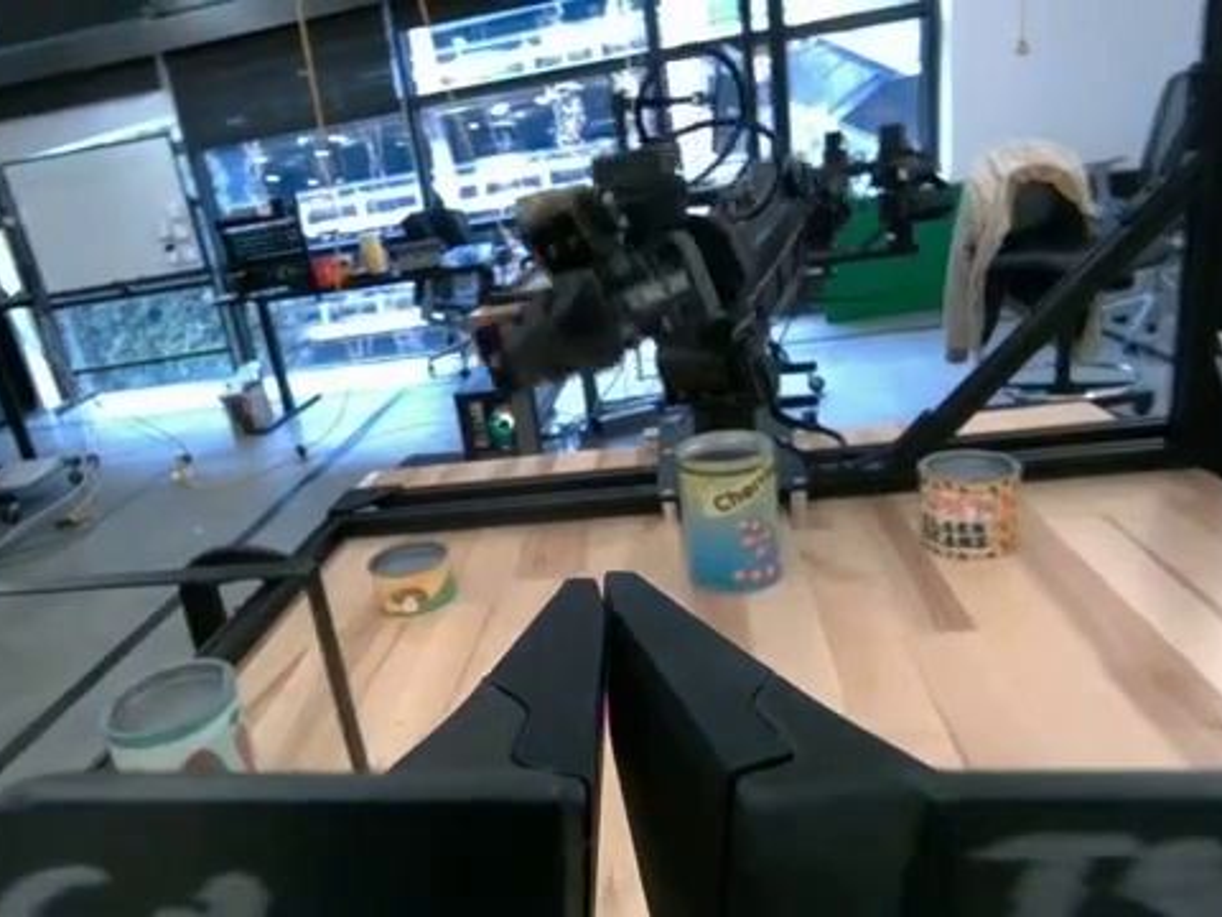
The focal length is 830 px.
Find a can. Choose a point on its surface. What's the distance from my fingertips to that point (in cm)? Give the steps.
Where the fingertips would meet: pixel (596, 610), depth ≈ 11.0 cm
Can: pixel (724, 459), depth ≈ 57.4 cm
Ahead = object depth − fingertip depth = 57.4 − 11.0 = 46.4 cm
Right of the fingertips ≈ 13.2 cm
Down from the fingertips ≈ -2.4 cm
Straight-line distance = √(ahead² + right² + down²) = √(46.4² + 13.2² + (-2.4)²) = 48.3 cm
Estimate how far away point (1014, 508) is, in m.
0.561
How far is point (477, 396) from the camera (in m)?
2.714
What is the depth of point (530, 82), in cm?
407.3
